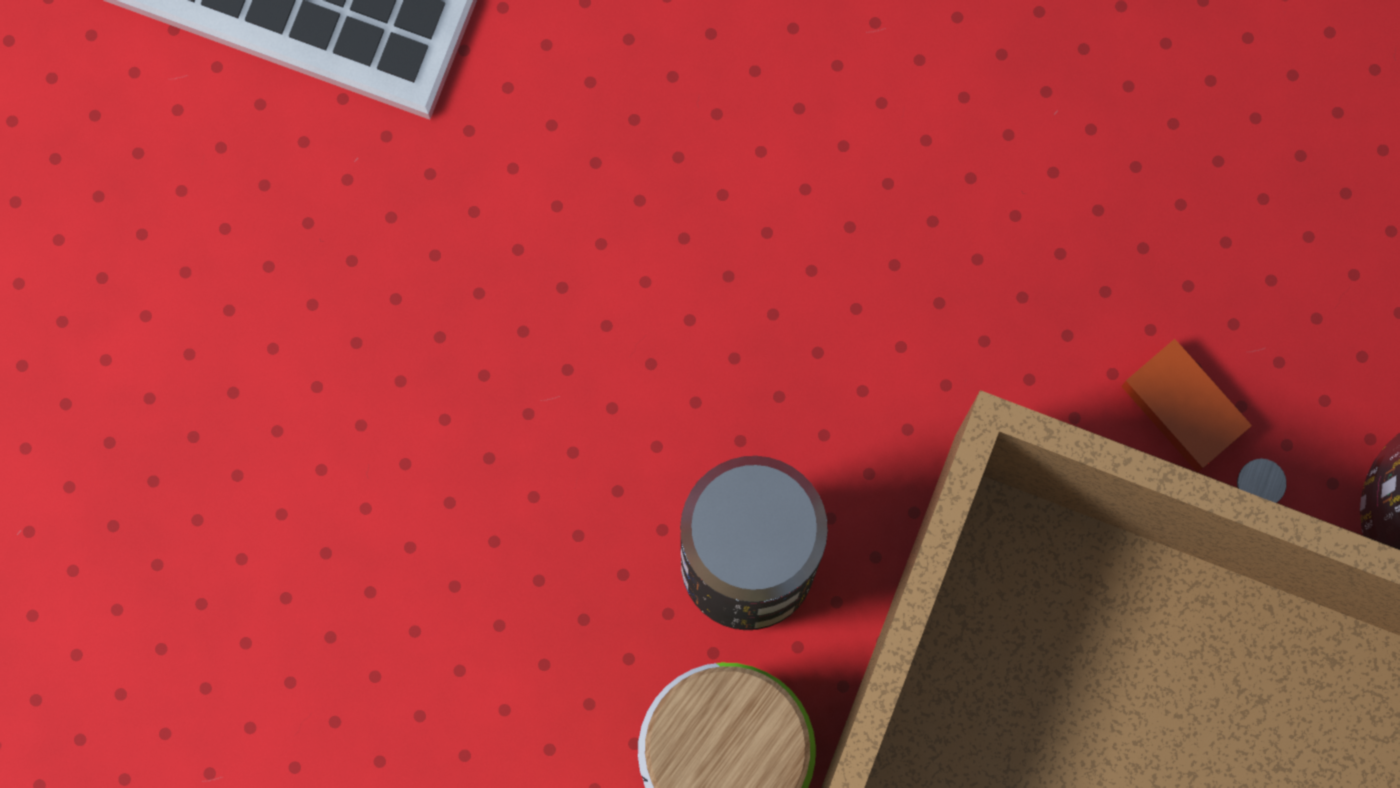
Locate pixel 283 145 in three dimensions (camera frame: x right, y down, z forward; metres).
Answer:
(-0.169, -0.101, 1.401)

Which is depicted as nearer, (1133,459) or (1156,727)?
(1133,459)

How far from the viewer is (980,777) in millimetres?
1361

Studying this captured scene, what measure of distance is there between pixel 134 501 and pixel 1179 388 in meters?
0.418

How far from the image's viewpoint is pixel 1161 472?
126.1 cm

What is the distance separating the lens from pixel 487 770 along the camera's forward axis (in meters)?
1.364

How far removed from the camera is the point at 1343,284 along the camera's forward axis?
1.394 meters

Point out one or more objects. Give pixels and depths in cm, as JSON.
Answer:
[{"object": "coin", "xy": [1262, 479], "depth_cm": 138.0}, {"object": "block", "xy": [1186, 405], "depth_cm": 137.1}]

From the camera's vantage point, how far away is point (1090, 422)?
1.385m

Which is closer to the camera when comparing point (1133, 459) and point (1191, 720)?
point (1133, 459)

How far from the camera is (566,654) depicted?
4.497 ft

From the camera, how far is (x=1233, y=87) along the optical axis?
4.614ft

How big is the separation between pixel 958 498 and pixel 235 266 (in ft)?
1.063

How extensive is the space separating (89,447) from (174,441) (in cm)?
3.4

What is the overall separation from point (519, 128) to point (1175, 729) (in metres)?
0.356

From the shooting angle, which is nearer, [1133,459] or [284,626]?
[1133,459]

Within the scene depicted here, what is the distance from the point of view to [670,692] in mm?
1269

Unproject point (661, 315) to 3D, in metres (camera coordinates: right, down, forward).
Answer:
(-0.015, -0.032, 1.391)
